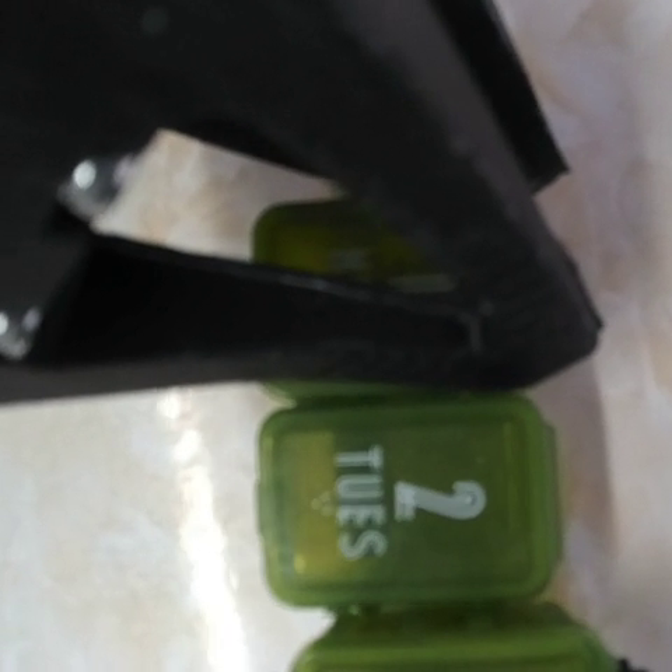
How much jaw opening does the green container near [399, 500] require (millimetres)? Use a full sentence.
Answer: The green container near [399, 500] has a width of 28 mm.
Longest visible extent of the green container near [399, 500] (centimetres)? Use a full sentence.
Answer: Measured along its longest side, the green container near [399, 500] is about 4.2 cm.
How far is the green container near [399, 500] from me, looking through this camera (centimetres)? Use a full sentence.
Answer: From where the picture was taken, the green container near [399, 500] is about 9.5 cm away.
